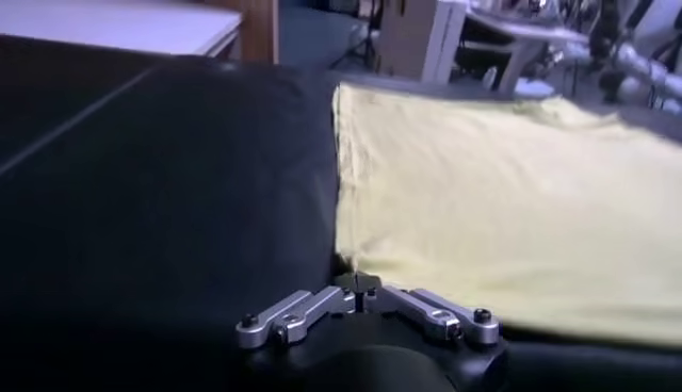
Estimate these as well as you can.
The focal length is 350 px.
From the look of it, the surface at column 229, row 315 is 26.1cm from the camera.
The z-distance from the camera to the surface at column 76, row 300 is 25.3cm.
A string stretched from the surface at column 76, row 300 to the surface at column 229, row 315 would measure 11.1cm.
